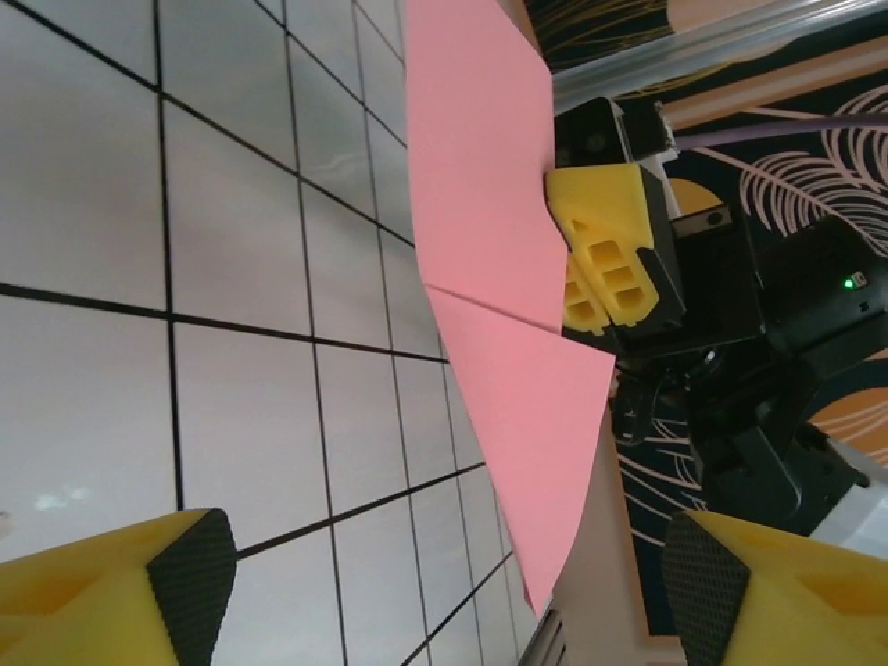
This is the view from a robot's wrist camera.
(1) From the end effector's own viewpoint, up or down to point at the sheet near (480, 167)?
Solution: Up.
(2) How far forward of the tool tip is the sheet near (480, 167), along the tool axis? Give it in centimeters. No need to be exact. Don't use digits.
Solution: Eight centimetres.
